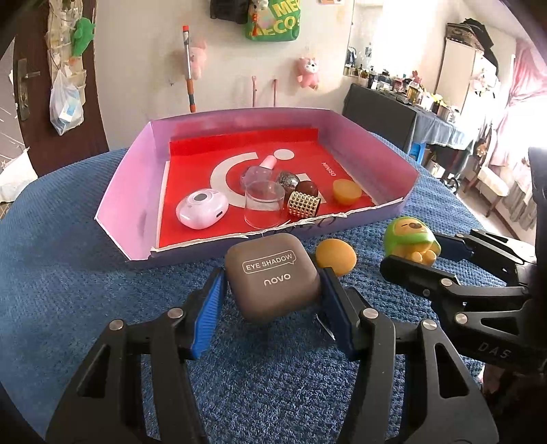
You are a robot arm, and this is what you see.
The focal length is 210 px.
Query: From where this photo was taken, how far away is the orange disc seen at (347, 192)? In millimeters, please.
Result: About 235mm
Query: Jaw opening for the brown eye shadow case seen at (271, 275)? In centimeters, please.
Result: About 4.6cm
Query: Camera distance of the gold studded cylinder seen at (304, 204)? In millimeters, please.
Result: About 207mm
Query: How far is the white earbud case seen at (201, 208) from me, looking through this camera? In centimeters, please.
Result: About 18.7cm
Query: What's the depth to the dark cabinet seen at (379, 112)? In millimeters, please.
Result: About 1134mm
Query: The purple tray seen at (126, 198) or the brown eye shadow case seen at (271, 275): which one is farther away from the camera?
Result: The purple tray
